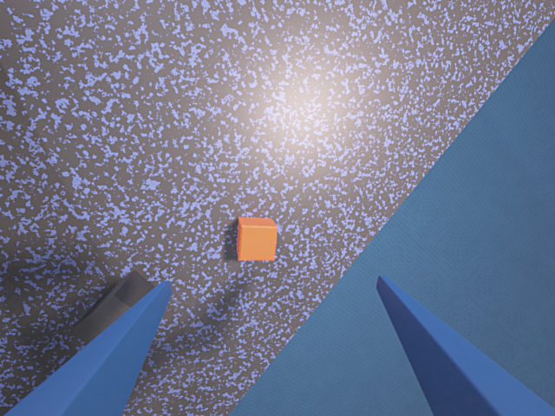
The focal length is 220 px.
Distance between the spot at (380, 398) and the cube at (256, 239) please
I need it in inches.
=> 88.3
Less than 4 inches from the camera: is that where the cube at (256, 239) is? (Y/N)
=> N
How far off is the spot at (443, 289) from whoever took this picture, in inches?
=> 65.0
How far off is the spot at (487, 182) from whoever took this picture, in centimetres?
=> 154.5
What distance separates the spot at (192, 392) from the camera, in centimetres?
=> 25.9
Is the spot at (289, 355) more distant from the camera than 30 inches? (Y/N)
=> Y
